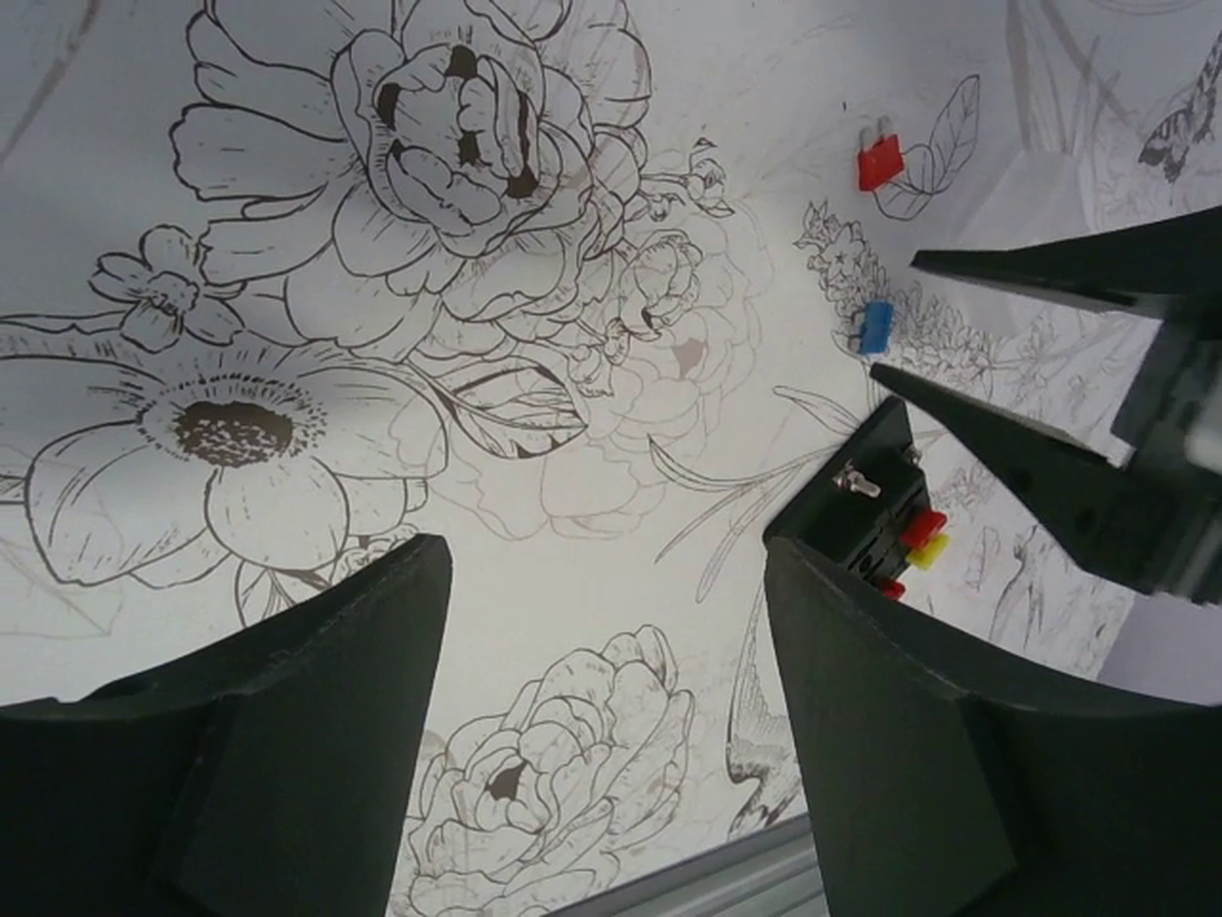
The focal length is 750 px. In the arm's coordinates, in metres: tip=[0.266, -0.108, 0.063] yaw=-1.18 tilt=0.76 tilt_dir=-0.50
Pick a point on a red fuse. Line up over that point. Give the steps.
Red fuse: pixel (927, 526)
Going straight down, the gripper lands at: (450, 453)
Offset right in the picture ≈ 0.194 m
Offset up in the picture ≈ -0.075 m
Picture right, in the arm's axes = (cos(yaw), sin(yaw)) = (cos(-1.18), sin(-1.18)) = (0.381, -0.925)
Picture up, in the arm's axes = (-sin(yaw), cos(yaw)) = (0.925, 0.381)
Move = offset right · picture right + offset up · picture up = 0.194 · (0.381, -0.925) + (-0.075) · (0.925, 0.381) = (0.005, -0.208) m
Goal = tip + move = (0.266, -0.108) + (0.005, -0.208) = (0.271, -0.316) m
Length of the move = √(0.005² + (-0.208)²) = 0.208 m
Lined up already (within 0.02 m)? 0.208 ≥ 0.02, so no
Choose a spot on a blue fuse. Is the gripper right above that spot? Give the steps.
Blue fuse: pixel (881, 314)
Going straight down, the gripper lands at: (450, 453)
Offset right in the picture ≈ 0.173 m
Offset up in the picture ≈ 0.013 m
Picture right, in the arm's axes = (cos(yaw), sin(yaw)) = (cos(-1.18), sin(-1.18)) = (0.381, -0.925)
Picture up, in the arm's axes = (-sin(yaw), cos(yaw)) = (0.925, 0.381)
Move = offset right · picture right + offset up · picture up = 0.173 · (0.381, -0.925) + 0.013 · (0.925, 0.381) = (0.078, -0.155) m
Goal = tip + move = (0.266, -0.108) + (0.078, -0.155) = (0.344, -0.263) m
Length of the move = √(0.078² + (-0.155)²) = 0.174 m
Lined up (within 0.02 m)? 0.174 ≥ 0.02, so no
